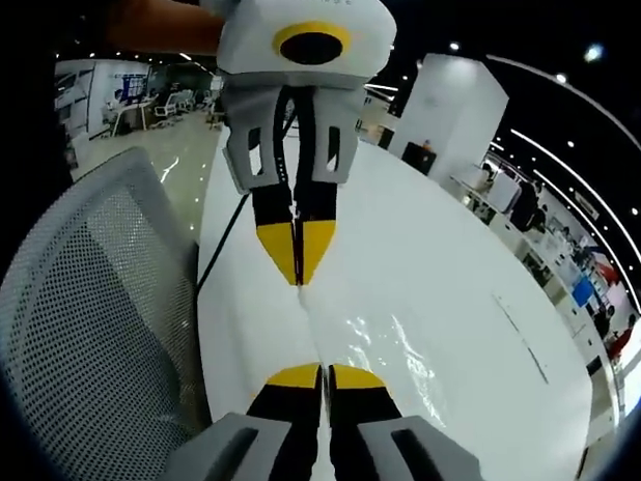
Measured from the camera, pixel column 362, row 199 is 0.57 meters away.
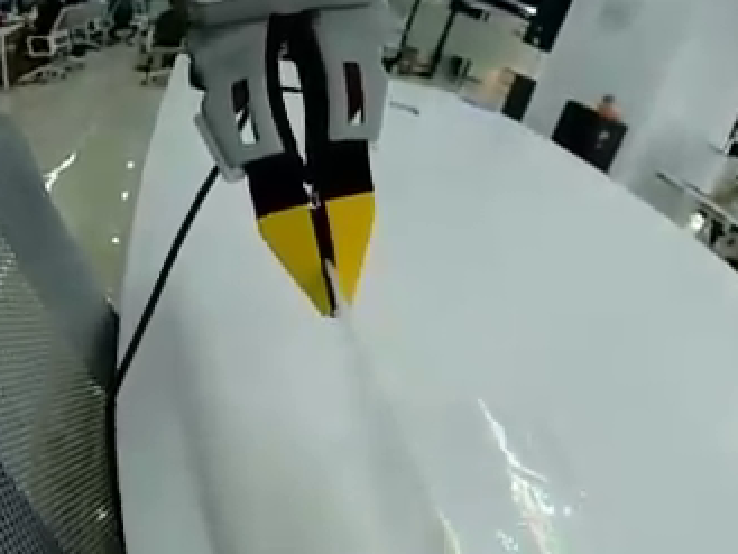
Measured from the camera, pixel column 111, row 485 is 0.20 meters away.
